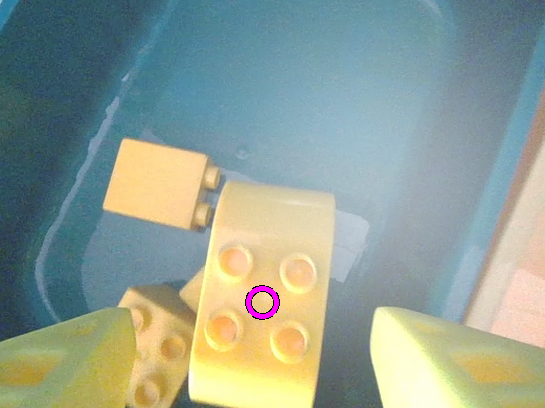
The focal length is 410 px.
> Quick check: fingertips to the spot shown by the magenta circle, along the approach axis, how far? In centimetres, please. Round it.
1 cm
